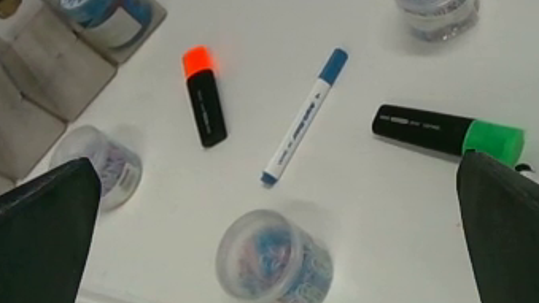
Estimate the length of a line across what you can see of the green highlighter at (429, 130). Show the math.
Actual size ~ 10.3 cm
Opposite edges: (374, 120), (521, 148)
Size in pixels = sqrt((521 - 374)**2 + (148 - 120)**2) = 150 px
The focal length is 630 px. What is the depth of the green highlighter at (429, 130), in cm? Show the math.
Distance from the camera = focal length * actual size / size in pixels = 630 * 10.3 / 150 = 43.3 cm
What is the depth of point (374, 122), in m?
0.448
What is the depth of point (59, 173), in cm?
12.8
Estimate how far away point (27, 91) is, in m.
0.634
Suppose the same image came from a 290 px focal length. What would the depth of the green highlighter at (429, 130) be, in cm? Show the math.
Distance from the camera = focal length * actual size / size in pixels = 290 * 10.3 / 150 = 19.9 cm
